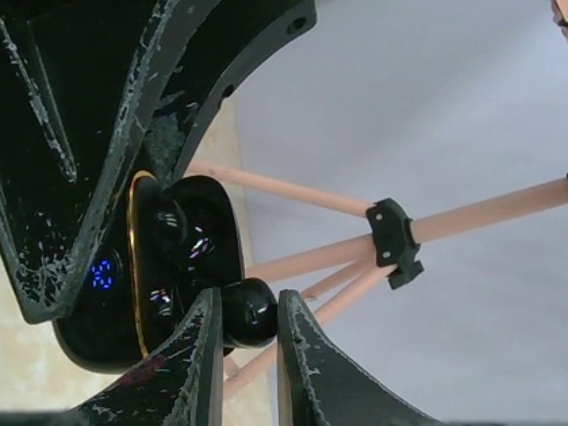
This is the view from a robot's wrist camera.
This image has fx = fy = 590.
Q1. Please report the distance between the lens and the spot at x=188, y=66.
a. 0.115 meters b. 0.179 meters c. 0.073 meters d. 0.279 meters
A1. b.

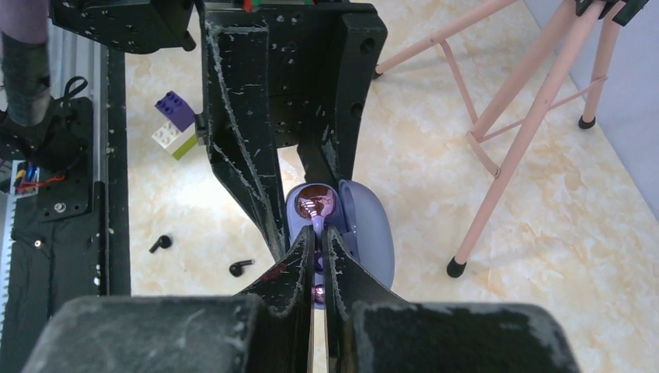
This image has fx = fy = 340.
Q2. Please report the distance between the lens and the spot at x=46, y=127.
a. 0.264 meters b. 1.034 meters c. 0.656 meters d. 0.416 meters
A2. d.

